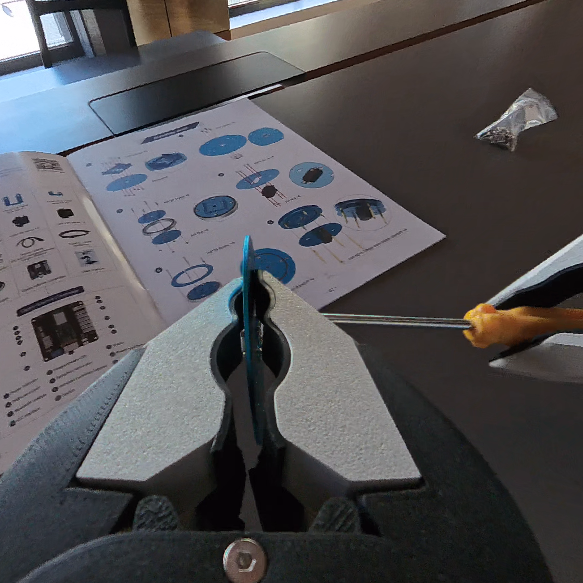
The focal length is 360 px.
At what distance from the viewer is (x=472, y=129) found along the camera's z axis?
395 mm

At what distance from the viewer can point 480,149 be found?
1.217 feet

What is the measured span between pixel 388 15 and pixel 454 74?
9.01 inches

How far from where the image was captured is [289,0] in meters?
3.661

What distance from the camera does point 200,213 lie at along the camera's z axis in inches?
11.63

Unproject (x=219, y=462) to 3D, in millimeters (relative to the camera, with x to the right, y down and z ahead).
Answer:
(-15, 35, 69)

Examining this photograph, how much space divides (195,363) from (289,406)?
0.027 metres

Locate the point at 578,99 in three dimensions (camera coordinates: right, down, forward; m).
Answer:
(0.308, -0.207, 0.440)

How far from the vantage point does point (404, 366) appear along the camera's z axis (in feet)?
0.708

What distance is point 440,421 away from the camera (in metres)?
0.077

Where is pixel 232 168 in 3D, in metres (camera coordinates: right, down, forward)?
(-0.058, -0.114, 0.340)

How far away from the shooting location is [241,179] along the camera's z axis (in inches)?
12.91

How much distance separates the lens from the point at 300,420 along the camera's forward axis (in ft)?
0.244

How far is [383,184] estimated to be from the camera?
0.331 metres
